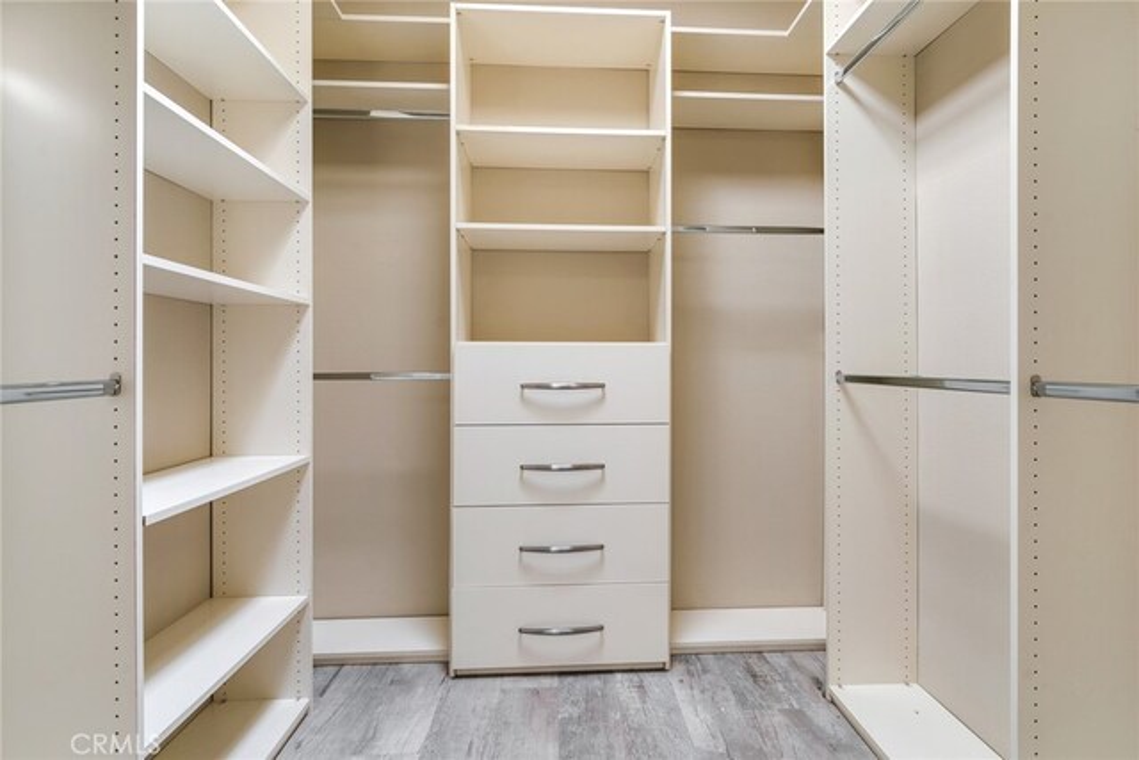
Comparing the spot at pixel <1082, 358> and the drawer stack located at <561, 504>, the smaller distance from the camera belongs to the spot at pixel <1082, 358>.
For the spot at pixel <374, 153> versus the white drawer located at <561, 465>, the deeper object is the spot at pixel <374, 153>.
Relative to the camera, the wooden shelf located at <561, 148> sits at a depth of 6.7 ft.
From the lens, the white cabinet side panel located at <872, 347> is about 5.9 ft away.
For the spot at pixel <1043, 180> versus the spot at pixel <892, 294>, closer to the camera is the spot at pixel <1043, 180>.
